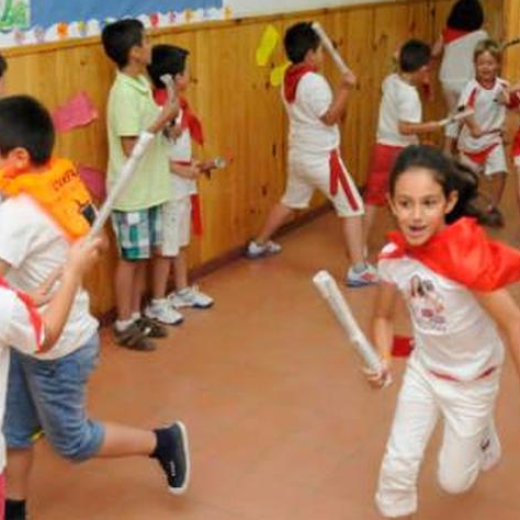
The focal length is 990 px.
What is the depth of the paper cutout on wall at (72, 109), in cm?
402.0
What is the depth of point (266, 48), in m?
5.234
